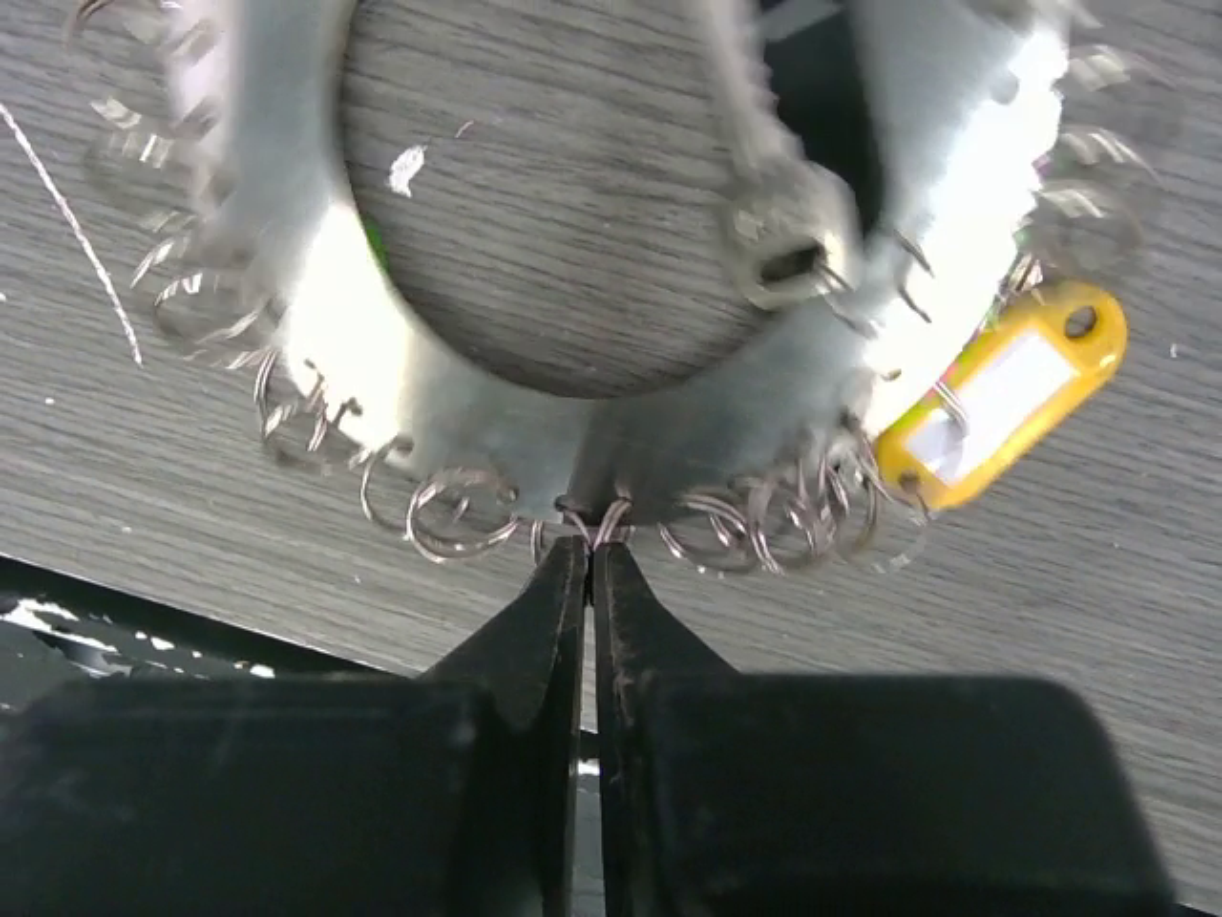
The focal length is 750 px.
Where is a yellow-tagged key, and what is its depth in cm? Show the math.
Pixel: (1003, 392)
Edge pixels: (898, 498), (1105, 291)
Apparent size = sqrt((1105 - 898)^2 + (498 - 291)^2) = 293 px
Actual size ≈ 4.7 cm
Distance from the camera = focal length * actual size / apparent size = 750 * 4.7 / 293 = 12.0 cm
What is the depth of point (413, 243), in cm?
13.8
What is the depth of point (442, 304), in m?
0.142
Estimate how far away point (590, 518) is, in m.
0.153
